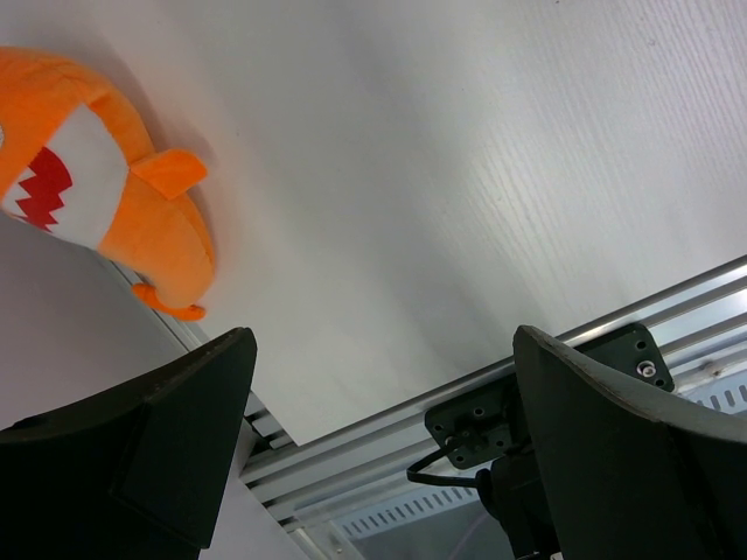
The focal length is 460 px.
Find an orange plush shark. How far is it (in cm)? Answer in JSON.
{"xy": [84, 174], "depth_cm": 26.5}
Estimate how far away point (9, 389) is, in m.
0.318
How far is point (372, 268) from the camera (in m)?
0.361
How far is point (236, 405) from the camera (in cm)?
13.2
